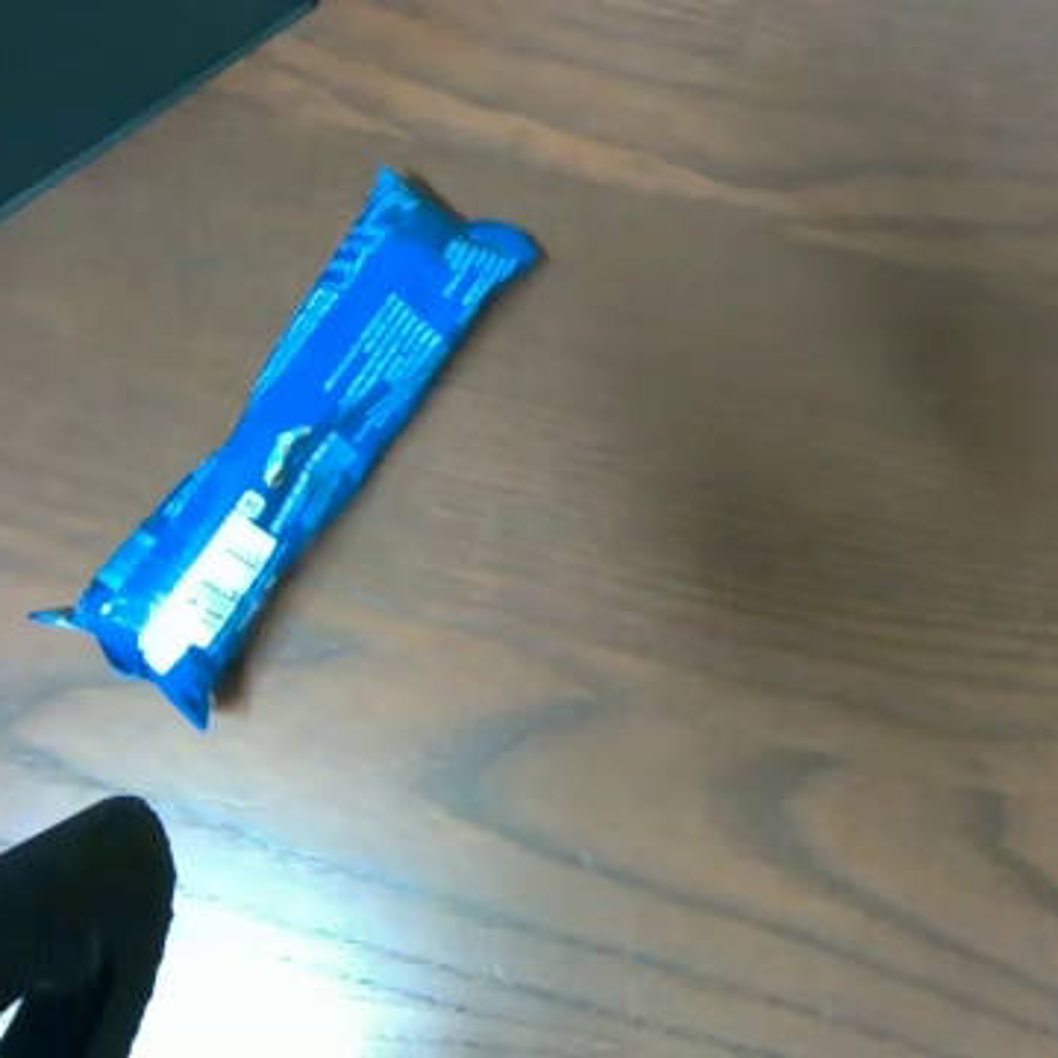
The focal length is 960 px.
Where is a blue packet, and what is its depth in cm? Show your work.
Position in the image: (171, 601)
Endpoints: (118, 672), (448, 210)
Apparent size = √((448 - 118)² + (672 - 210)²) = 568 px
True size ≈ 16.8 cm
Depth = focal length × true size / apparent size = 960 × 16.8 / 568 = 28.4 cm
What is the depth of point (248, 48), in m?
0.34
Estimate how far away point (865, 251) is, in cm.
35.0
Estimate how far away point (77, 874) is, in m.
0.08
